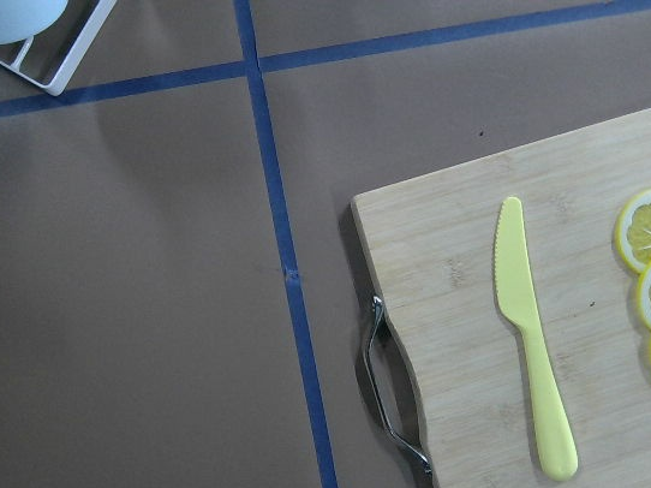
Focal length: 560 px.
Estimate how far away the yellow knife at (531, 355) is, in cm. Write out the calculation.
Actual span ~ 17.0 cm
Edge pixels: (499, 210), (560, 480)
Apparent span = sqrt((560 - 499)**2 + (480 - 210)**2) = 277 px
Distance = focal length * actual span / apparent span = 560 * 17.0 / 277 = 34.4 cm
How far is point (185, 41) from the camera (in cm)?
35.5
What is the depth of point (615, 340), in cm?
34.9
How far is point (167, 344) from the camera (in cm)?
34.9
